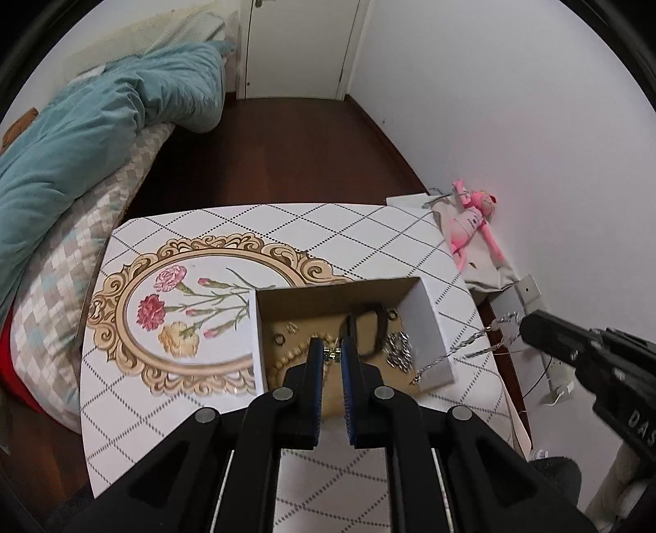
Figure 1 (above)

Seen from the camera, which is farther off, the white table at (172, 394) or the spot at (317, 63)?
the spot at (317, 63)
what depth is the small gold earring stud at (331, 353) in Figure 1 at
26.5cm
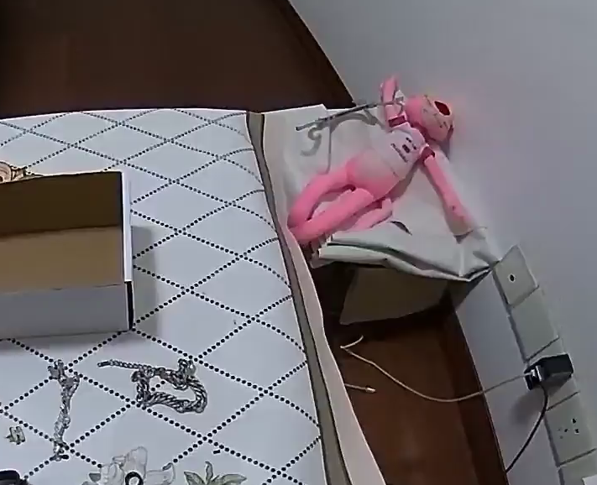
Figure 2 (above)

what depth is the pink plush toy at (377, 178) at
95.6cm
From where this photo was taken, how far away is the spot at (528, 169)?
78.2cm
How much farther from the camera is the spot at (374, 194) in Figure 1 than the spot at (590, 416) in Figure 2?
50.6cm
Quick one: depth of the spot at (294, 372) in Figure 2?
42.3cm
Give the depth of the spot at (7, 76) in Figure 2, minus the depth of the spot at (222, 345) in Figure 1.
103.3cm
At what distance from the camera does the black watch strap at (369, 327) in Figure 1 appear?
29.4cm
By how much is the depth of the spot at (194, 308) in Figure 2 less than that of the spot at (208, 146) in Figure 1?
72.5cm
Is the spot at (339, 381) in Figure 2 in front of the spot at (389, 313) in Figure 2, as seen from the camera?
yep
